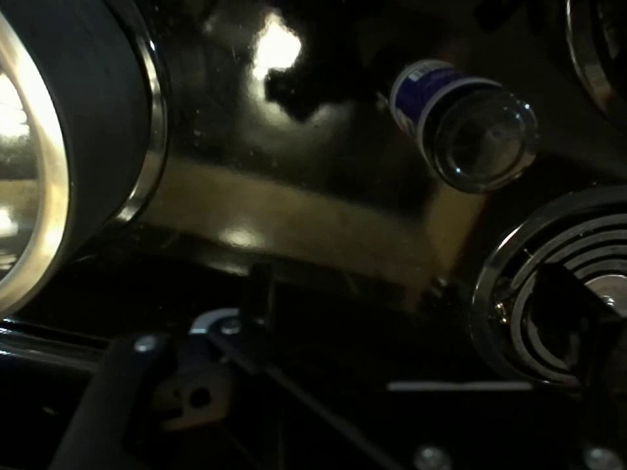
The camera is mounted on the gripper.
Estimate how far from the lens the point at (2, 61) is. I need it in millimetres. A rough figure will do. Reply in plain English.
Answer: I'd say 161 mm.
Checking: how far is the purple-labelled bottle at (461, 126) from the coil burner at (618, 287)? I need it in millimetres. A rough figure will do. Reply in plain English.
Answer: That's roughly 236 mm.
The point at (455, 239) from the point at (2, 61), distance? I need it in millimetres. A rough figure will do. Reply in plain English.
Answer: The distance is about 278 mm.
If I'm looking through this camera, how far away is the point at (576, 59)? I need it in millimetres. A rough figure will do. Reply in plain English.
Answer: Around 283 mm.
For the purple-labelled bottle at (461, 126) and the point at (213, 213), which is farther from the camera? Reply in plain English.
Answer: It's the point at (213, 213).
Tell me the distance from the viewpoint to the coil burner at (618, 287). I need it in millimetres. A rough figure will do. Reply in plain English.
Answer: Around 344 mm.
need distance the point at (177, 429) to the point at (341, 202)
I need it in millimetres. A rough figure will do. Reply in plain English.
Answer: It's about 230 mm.
